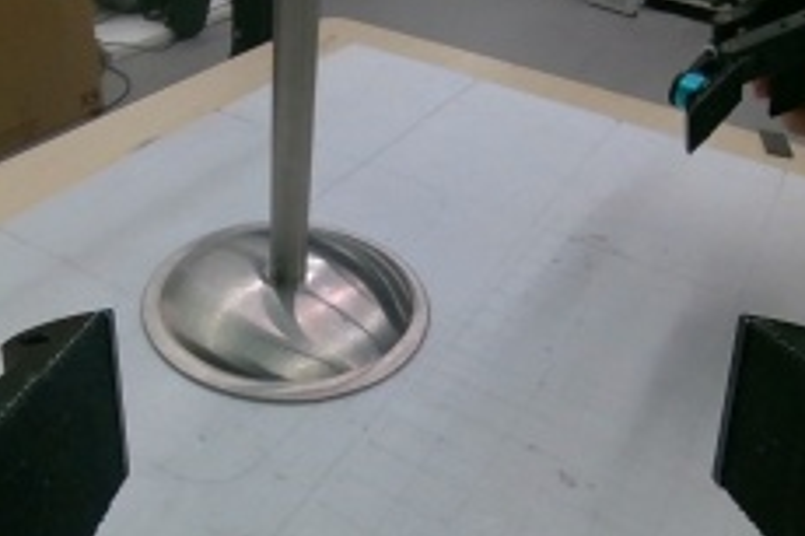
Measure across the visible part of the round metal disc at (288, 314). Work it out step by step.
True size ~ 14.3 cm
Endpoints: (144, 306), (424, 322)
Size in pixels = sqrt((424 - 144)**2 + (322 - 306)**2) = 280 px
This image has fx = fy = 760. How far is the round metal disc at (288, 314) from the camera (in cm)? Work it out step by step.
Depth = focal length * true size / size in pixels = 760 * 14.3 / 280 = 38.8 cm
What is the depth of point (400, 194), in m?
0.497
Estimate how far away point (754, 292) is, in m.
0.440
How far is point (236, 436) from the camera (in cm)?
32.9
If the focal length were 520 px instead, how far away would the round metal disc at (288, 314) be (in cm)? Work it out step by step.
Depth = focal length * true size / size in pixels = 520 * 14.3 / 280 = 26.6 cm
